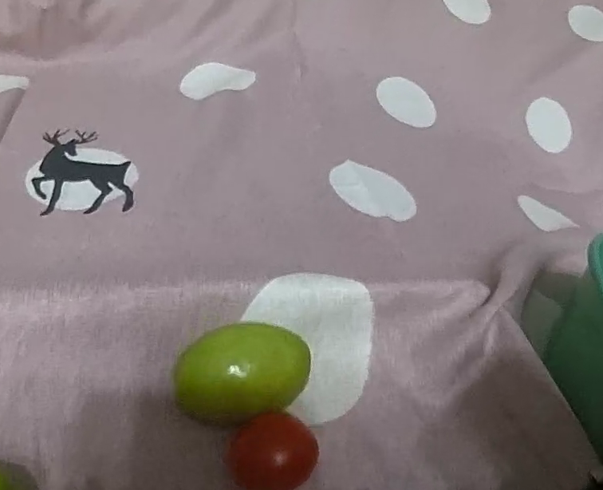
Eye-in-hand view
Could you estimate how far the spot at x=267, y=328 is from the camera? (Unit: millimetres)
It's roughly 178 millimetres from the lens.
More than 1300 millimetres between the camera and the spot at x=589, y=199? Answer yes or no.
No.
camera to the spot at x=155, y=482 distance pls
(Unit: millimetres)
Approximately 147 millimetres.
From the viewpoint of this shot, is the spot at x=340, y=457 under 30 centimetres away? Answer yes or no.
Yes.
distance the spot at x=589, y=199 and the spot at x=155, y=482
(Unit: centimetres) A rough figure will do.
Looks like 59 centimetres.
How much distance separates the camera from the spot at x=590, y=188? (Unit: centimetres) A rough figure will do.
Its depth is about 55 centimetres.
